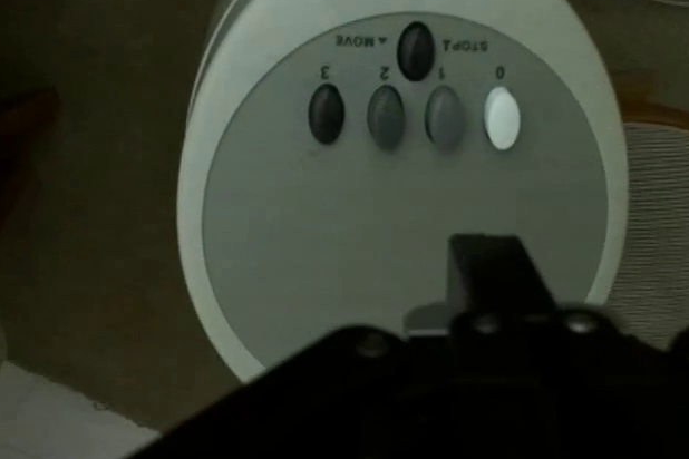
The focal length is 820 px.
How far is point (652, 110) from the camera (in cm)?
71.5
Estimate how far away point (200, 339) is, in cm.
120.5
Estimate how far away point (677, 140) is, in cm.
66.3
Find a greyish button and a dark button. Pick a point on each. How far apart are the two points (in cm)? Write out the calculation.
Greyish button: pixel (385, 108), depth ≈ 24.8 cm
Dark button: pixel (414, 44), depth ≈ 24.4 cm
Offset in the image plane ≈ 2.1 cm
Depth offset = 24.8 - 24.4 = 0.4 cm
Straight-line distance = √(offset in the image plane² + depth offset²) = √(2.1² + 0.4²) = 2.1 cm
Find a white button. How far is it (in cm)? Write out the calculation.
Position in the image: (503, 114)
Edge pixels: (502, 87), (502, 149)
Apparent size = 149 - 87 = 62 px
True size ≈ 1.9 cm
Distance from the camera = focal length · true size / apparent size = 820 · 1.9 / 62 = 25.1 cm
